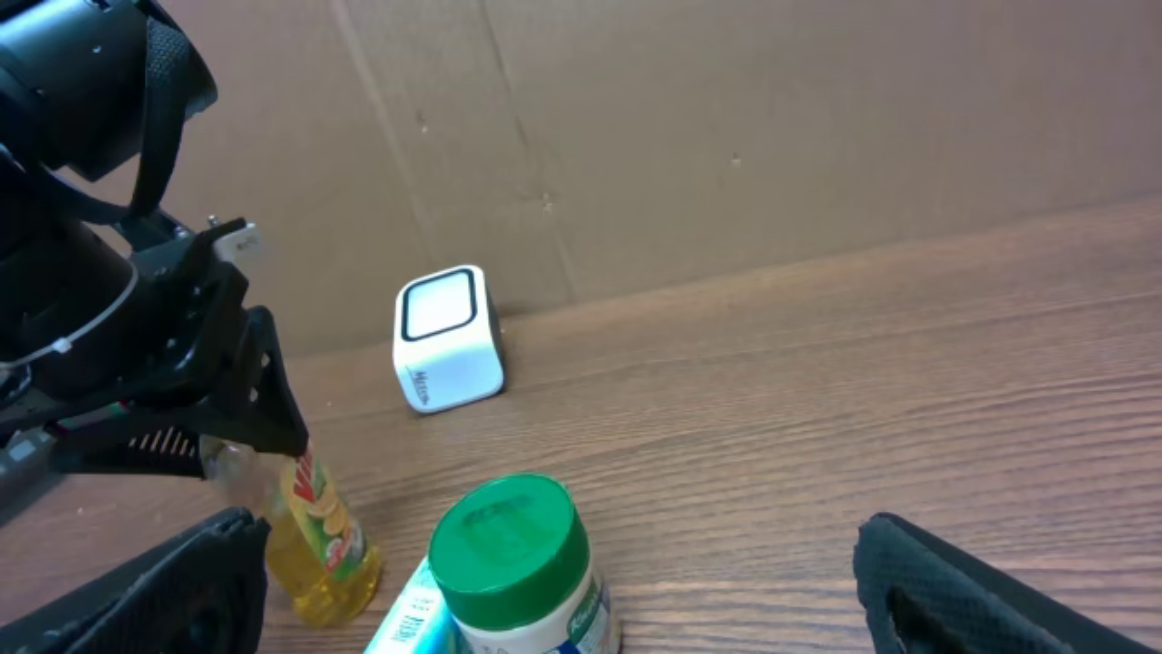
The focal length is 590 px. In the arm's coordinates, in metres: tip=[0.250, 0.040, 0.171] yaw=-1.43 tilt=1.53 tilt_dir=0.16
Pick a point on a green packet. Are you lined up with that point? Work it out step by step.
Green packet: at (429, 627)
Spot straight below the gripper: below the image
Error right in the image ≈ -0.109 m
Error up in the image ≈ 0.102 m
Image right, in the arm's axes = (cos(yaw), sin(yaw)) = (cos(-1.43), sin(-1.43)) = (0.140, -0.990)
Image up, in the arm's axes = (-sin(yaw), cos(yaw)) = (0.990, 0.140)
Move = error right * image right + error up * image up = -0.109 * (0.140, -0.990) + 0.102 * (0.990, 0.140) = (0.086, 0.122) m
Target = tip + move = (0.250, 0.040) + (0.086, 0.122) = (0.336, 0.162) m
Distance to move = sqrt(0.086^2 + 0.122^2) = 0.149 m
Lined up (within 0.02 m)? 0.149 >= 0.02, so no
